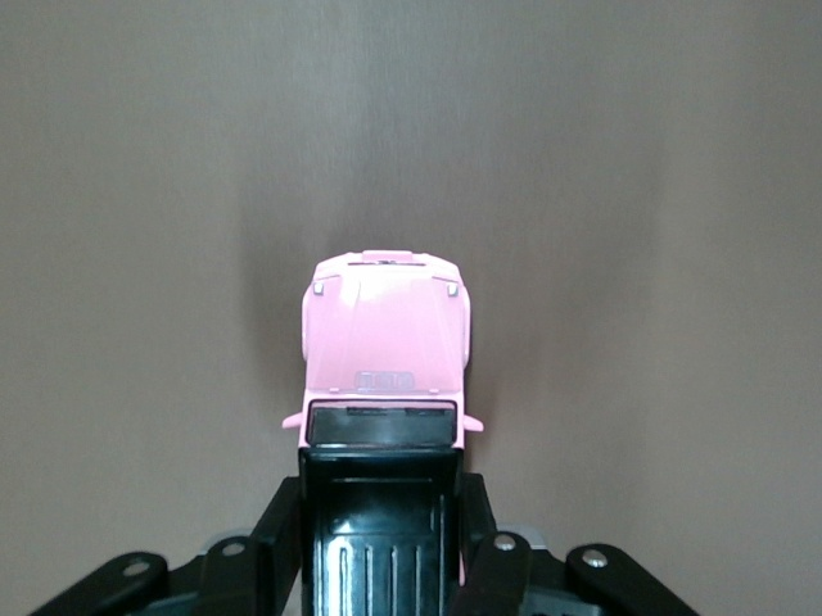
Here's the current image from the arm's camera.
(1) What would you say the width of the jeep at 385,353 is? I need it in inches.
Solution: About 1.9 inches.
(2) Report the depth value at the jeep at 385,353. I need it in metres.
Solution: Estimated at 0.144 metres.
